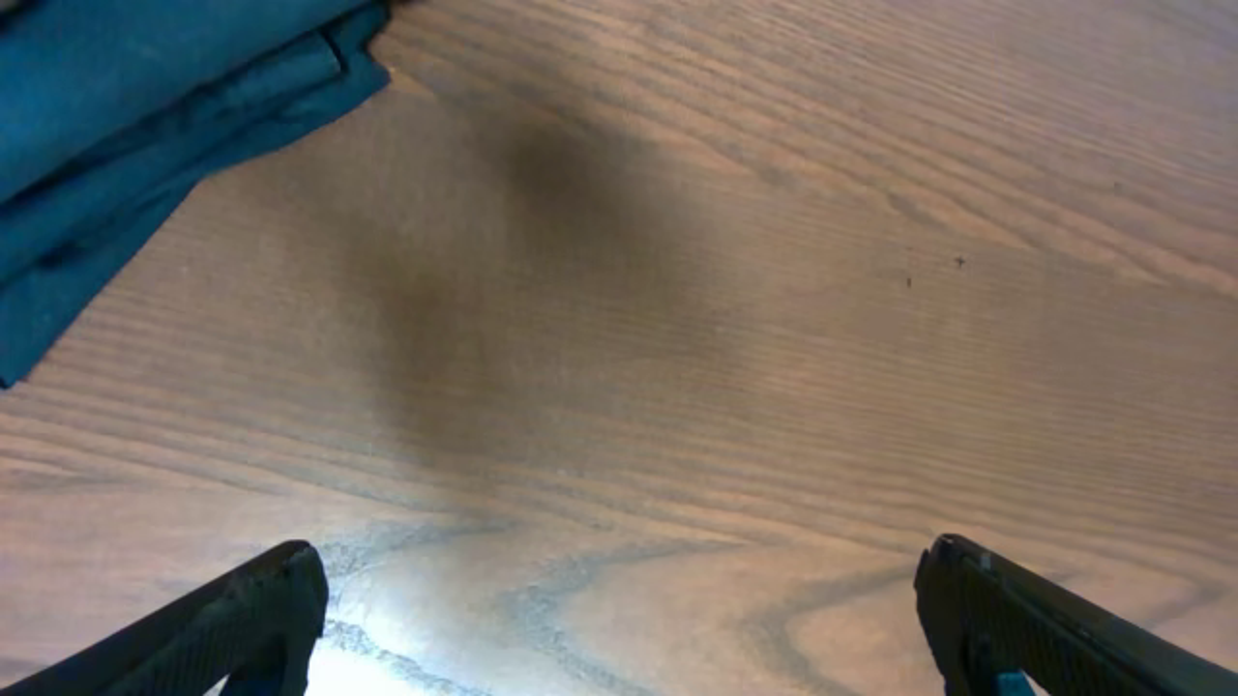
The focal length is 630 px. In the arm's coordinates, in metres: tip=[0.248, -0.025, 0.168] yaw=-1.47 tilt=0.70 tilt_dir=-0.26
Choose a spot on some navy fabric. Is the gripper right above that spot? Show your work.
Navy fabric: at (136, 116)
Spot straight below the gripper: (498, 504)
Gap right in the image ≈ -0.131 m
Gap up in the image ≈ 0.129 m
Image right, in the arm's axes = (cos(yaw), sin(yaw)) = (cos(-1.47), sin(-1.47)) = (0.101, -0.995)
Image up, in the arm's axes = (-sin(yaw), cos(yaw)) = (0.995, 0.101)
Move = gap right × image right + gap up × image up = -0.131 × (0.101, -0.995) + 0.129 × (0.995, 0.101) = (0.115, 0.143) m
New position = tip + move = (0.248, -0.025) + (0.115, 0.143) = (0.363, 0.118) m
Distance to move = √(0.115² + 0.143²) = 0.184 m
Lined up (within 0.02 m)? 0.184 ≥ 0.02, so no
